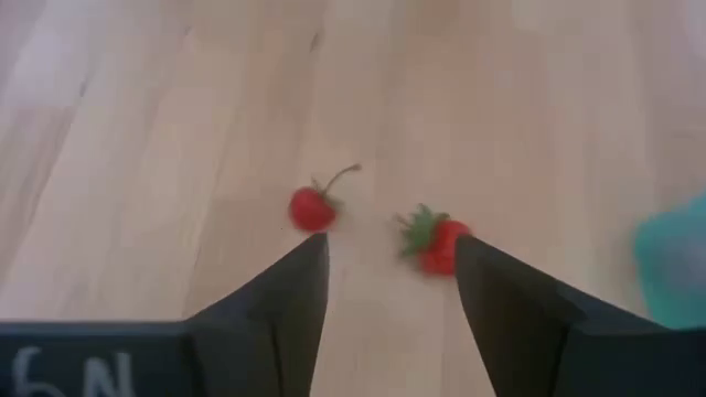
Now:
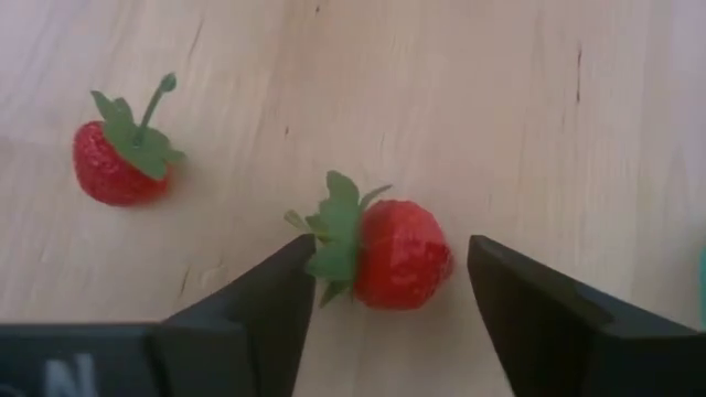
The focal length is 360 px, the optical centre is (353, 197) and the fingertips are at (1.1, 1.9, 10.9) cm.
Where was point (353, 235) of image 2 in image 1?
[430, 231]
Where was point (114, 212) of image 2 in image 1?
[306, 234]
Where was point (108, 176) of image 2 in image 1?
[313, 213]
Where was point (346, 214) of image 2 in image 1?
[427, 221]
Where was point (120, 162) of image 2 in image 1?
[321, 206]
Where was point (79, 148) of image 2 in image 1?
[298, 200]
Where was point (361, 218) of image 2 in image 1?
[433, 224]
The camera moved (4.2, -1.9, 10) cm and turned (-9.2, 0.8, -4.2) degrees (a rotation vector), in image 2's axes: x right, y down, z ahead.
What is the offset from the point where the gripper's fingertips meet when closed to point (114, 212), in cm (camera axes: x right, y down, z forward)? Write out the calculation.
Same point in image 1: (306, 234)
Lens distortion: small
Without the rotation = (306, 234) rotated by (9.2, -0.8, 4.2) degrees = (301, 172)
Disparity in x = 301 - 114 = 187 px
Pixels from centre = 301 - 353 = -52 px
Depth = (focal length · move right - pixels from centre · move ahead) / disparity = (360 · 4.2 - (-52) · 10) / 187 = (1512 - (-520)) / 187 = 2032 / 187 = 10.9 cm
Right of the camera = (x - centre x) · depth / focal length = (114 - 353) · 10.9 / 360 = -7.2 cm
Down from the camera = (y - centre y) · depth / focal length = (212 - 197) · 10.9 / 360 = 0.5 cm
Offset = (right, down, depth) - fingertips = (-7.2, 0.5, 10.9) - (1.1, 1.9, 10.9) = (-8.3, -1.4, 0.0) cm
Between the fingers? no
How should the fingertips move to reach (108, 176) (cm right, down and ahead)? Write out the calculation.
Same point in image 1: (313, 213)
Lens distortion: small
Without the rotation = (313, 213) rotated by (9.2, -0.8, 4.2) degrees = (309, 152)
Disparity in x = 309 - 108 = 201 px
Pixels from centre = 309 - 353 = -44 px
Depth = (focal length · move right - pixels from centre · move ahead) / disparity = (360 · 4.2 - (-44) · 10) / 201 = (1512 - (-440)) / 201 = 1952 / 201 = 9.7 cm
Right of the camera = (x - centre x) · depth / focal length = (108 - 353) · 9.7 / 360 = -6.6 cm
Down from the camera = (y - centre y) · depth / focal length = (176 - 197) · 9.7 / 360 = -0.6 cm
Offset = (right, down, depth) - fingertips = (-6.6, -0.6, 9.7) - (1.1, 1.9, 10.9) = (-7.7, -2.5, -1.2) cm
Between the fingers? no
